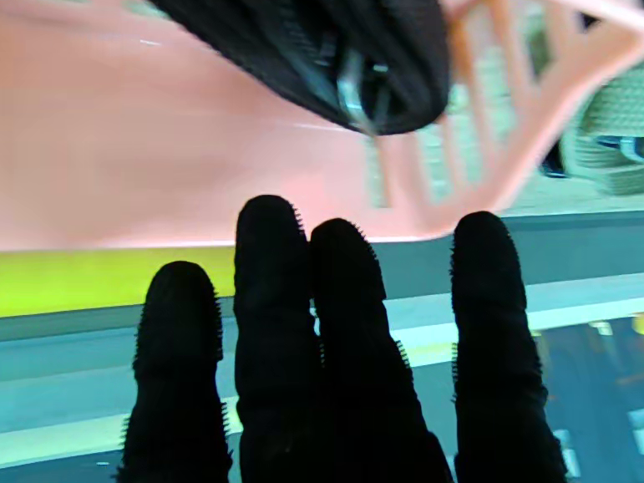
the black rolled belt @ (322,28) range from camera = 0.133 m.
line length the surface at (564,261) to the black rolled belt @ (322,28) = 0.486 m.
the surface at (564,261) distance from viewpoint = 0.514 m.
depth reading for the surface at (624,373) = 0.465 m.
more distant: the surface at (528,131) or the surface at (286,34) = The surface at (528,131).
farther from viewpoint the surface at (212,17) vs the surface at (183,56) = The surface at (183,56).
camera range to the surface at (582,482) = 0.413 m.
